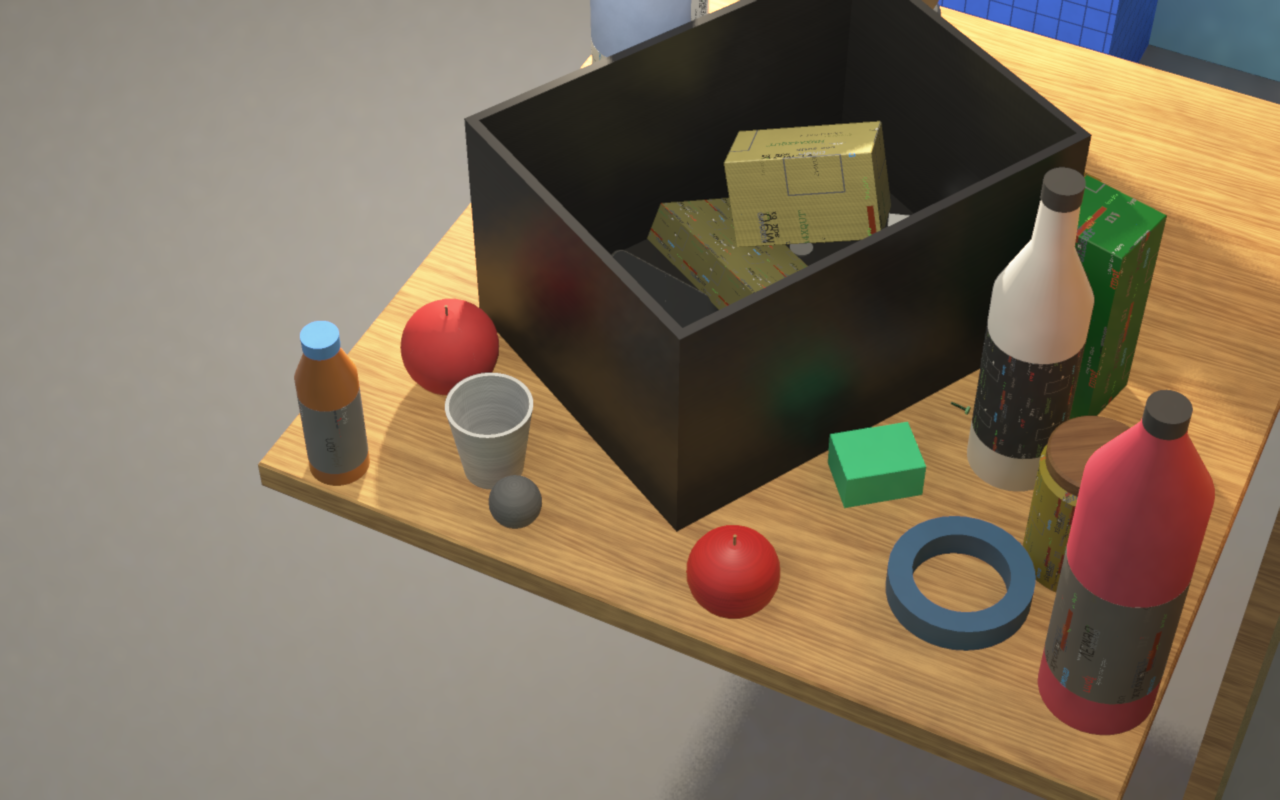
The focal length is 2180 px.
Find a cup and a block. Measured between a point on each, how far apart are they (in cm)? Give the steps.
Cup: at (490, 426), depth ≈ 178.7 cm
Block: at (876, 464), depth ≈ 174.1 cm
Difference across the image ≈ 31.3 cm
Depth difference = 178.7 − 174.1 = 4.6 cm
Straight-line distance = √(difference across the image² + depth difference²) = √(31.3² + 4.6²) = 31.6 cm
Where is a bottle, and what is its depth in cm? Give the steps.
Position in the image: (1126, 572)
Edge pixels: (1067, 546), (1191, 577)
Span in the image = √((1191 − 1067)² + (577 − 546)²) = 128 px
Real span ≈ 8.5 cm
Distance = focal length × real span / span in the image = 2180 × 8.5 / 128 = 144.8 cm
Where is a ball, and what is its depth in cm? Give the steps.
Position in the image: (515, 502)
Edge pixels: (488, 502), (541, 502)
Span in the image = 541 − 488 = 53 px
Real span ≈ 4.2 cm
Distance = focal length × real span / span in the image = 2180 × 4.2 / 53 = 172.8 cm
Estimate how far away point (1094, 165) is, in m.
2.039
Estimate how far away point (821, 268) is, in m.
1.629
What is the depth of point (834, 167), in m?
1.818
